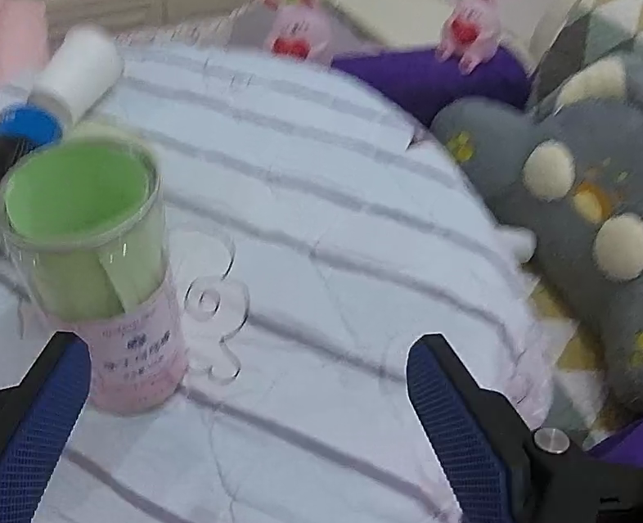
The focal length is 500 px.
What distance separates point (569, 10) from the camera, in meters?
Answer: 0.836 meters
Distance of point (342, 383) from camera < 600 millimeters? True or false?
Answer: true
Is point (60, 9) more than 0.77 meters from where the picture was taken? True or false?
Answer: true
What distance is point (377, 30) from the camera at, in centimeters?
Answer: 120.3 centimeters
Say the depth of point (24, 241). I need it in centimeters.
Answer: 16.1 centimeters
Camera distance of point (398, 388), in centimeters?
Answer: 27.5 centimeters
